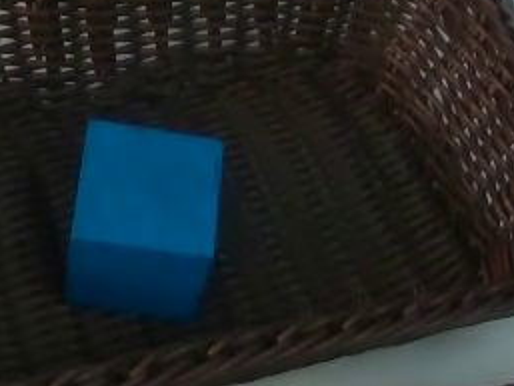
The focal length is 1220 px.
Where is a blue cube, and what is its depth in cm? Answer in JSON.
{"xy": [145, 225], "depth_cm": 41.9}
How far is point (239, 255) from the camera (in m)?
0.484
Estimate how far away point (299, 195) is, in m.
0.505
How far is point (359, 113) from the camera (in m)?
0.534
